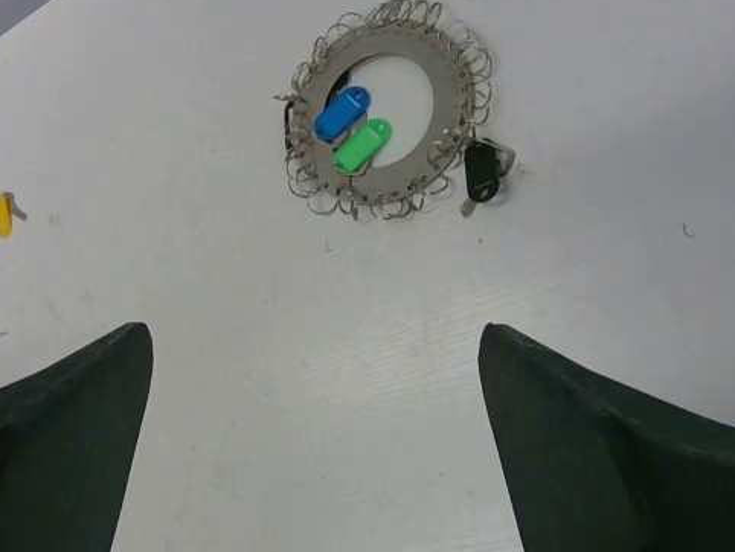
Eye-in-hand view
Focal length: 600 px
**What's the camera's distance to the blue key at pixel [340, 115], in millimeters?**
Maybe 442 mm.

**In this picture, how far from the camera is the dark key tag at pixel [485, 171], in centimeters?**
Approximately 39 cm.

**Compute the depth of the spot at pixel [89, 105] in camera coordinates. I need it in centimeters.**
The spot at pixel [89, 105] sits about 58 cm away.

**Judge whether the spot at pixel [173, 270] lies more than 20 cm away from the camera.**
Yes

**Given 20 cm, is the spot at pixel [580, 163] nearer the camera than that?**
No

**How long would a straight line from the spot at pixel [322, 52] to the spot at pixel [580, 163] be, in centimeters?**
It's about 22 cm.

